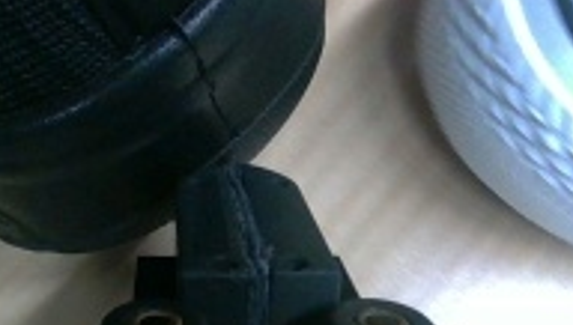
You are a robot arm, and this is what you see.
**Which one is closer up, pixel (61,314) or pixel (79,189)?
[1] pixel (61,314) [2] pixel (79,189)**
[2] pixel (79,189)

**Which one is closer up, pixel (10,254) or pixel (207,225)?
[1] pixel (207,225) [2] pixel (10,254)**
[1] pixel (207,225)

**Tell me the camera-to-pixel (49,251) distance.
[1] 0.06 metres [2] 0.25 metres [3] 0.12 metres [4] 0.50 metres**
[3] 0.12 metres

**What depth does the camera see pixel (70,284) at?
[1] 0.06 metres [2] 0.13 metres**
[2] 0.13 metres

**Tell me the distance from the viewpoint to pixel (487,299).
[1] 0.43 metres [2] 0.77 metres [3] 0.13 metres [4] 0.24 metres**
[3] 0.13 metres

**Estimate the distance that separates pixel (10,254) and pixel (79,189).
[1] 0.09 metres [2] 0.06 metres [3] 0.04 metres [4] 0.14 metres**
[3] 0.04 metres

